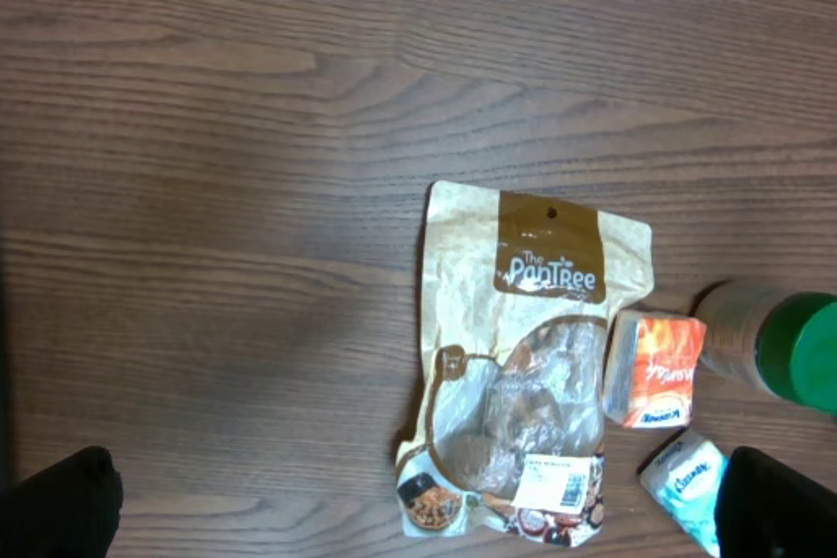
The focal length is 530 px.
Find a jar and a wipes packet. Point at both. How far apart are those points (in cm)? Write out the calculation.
Jar: at (797, 342), depth ≈ 28.6 cm
Wipes packet: at (681, 477), depth ≈ 35.6 cm
Offset in the image plane ≈ 10.1 cm
Depth offset = 35.6 − 28.6 = 7.0 cm
Total distance = √(offset in the image plane² + depth offset²) = √(10.1² + 7.0²) = 12.3 cm
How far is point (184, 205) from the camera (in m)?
0.318
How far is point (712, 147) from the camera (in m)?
0.352
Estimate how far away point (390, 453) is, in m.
0.355
